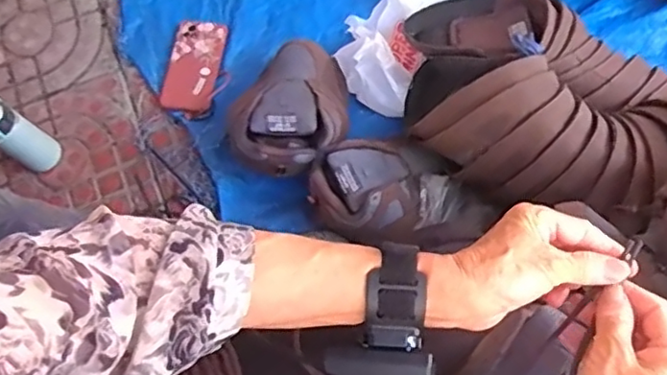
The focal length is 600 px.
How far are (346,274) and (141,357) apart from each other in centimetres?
11.9

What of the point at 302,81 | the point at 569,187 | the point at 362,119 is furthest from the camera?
the point at 362,119

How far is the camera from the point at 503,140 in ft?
2.426

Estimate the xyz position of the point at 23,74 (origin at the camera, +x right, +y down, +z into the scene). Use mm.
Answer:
(-521, -190, 1055)

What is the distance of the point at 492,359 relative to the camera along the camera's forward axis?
0.421 metres

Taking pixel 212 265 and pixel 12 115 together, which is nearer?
pixel 212 265

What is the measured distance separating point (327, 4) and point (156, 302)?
82.5cm

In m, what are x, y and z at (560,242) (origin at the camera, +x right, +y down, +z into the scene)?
(0.145, 0.035, 0.374)

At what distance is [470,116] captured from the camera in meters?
0.757

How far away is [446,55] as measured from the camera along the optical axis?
84.5 cm

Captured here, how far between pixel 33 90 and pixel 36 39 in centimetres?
10.3

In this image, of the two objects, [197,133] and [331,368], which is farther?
[197,133]

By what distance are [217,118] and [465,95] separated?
15.53 inches

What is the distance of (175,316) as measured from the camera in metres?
0.326

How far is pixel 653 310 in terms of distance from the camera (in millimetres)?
348

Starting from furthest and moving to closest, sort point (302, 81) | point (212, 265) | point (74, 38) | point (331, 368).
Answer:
1. point (74, 38)
2. point (302, 81)
3. point (331, 368)
4. point (212, 265)

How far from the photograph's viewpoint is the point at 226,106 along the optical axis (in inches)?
37.85

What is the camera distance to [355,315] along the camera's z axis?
35.7cm

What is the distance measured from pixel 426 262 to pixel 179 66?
75.4 cm

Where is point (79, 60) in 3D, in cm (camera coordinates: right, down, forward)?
(-42.8, -21.3, 105.1)

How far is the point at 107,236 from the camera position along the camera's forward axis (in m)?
0.323

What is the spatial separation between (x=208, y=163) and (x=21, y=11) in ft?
1.645

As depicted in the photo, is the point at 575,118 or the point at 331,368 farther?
the point at 575,118
